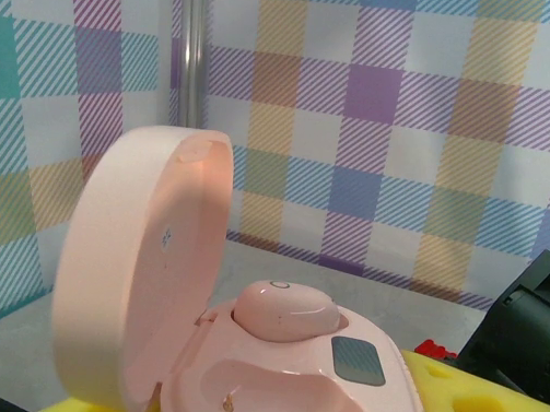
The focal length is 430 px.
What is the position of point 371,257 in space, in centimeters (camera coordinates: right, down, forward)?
(18.1, 9.7, 79.8)

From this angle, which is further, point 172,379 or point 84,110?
point 84,110

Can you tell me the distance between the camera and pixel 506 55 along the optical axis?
24.92 inches

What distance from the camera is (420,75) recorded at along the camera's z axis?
68.7cm

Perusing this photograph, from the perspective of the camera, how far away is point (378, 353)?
7.6 cm

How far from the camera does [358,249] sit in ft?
2.641

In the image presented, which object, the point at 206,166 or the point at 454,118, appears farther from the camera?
the point at 454,118

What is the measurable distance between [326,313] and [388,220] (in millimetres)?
711

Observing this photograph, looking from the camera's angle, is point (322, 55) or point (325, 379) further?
point (322, 55)

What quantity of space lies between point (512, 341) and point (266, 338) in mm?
183

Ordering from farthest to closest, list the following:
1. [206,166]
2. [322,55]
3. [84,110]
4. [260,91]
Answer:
[260,91]
[322,55]
[84,110]
[206,166]

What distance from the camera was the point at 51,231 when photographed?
0.610 meters

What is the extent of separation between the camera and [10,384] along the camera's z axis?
0.431 meters

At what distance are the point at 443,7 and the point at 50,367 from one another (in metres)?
0.712

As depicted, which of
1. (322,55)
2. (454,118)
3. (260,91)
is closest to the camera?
(454,118)

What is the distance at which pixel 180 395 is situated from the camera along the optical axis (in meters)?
0.061

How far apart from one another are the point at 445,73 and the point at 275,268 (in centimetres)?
41.7

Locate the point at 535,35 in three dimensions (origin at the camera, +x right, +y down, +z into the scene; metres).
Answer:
(0.379, -0.248, 0.613)

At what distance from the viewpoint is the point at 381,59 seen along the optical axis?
70.2 centimetres

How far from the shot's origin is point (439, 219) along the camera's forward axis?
73.3 centimetres

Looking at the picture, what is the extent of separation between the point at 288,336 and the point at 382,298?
0.622 m

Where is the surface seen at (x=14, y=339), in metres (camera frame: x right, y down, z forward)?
(-0.300, 0.154, 0.496)

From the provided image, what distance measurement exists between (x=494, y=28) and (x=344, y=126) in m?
0.269
